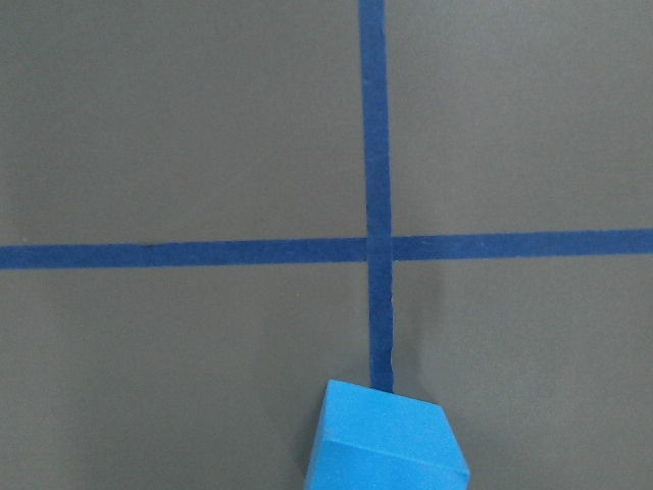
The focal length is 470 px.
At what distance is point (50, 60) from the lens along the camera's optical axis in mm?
189

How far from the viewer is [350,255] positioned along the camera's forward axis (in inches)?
7.59

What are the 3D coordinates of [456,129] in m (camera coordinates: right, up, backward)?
(0.051, 0.045, -0.186)

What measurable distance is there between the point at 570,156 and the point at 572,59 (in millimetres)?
37

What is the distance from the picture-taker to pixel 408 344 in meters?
0.196

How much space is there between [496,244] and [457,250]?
16 mm

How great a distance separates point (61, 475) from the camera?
0.687 feet

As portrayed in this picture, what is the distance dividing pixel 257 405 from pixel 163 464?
2.00 inches

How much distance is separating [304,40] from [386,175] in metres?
0.061

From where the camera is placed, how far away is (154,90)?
18.8 cm

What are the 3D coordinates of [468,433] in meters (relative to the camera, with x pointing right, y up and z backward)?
(0.060, -0.081, -0.200)

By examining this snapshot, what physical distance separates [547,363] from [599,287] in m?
0.038

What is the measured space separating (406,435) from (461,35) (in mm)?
150

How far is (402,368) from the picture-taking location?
0.648 ft

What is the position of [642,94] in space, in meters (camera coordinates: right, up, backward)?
(0.122, 0.058, -0.181)

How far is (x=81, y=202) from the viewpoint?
19.5 centimetres

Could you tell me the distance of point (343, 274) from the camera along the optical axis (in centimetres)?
19.4

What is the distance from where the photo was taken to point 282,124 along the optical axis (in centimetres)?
18.8
